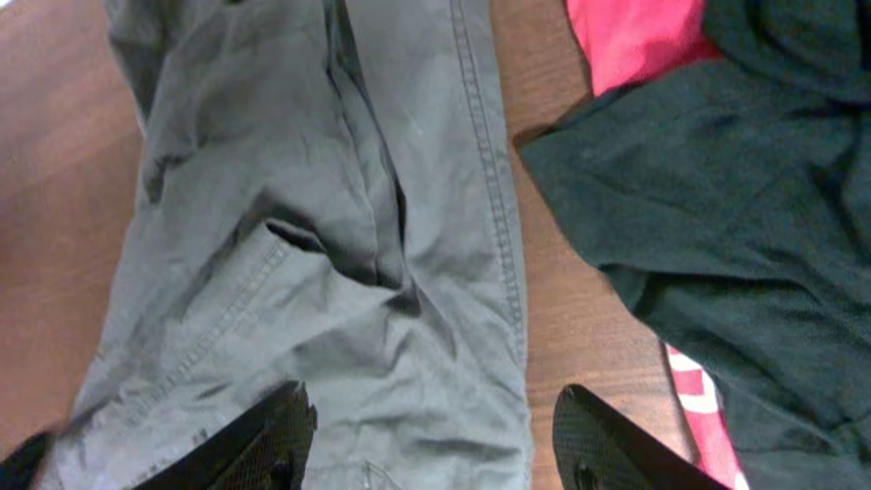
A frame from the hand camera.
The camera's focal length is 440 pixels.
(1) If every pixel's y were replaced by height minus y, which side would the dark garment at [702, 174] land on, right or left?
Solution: Right.
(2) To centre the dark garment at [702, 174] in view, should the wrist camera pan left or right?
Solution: Right.
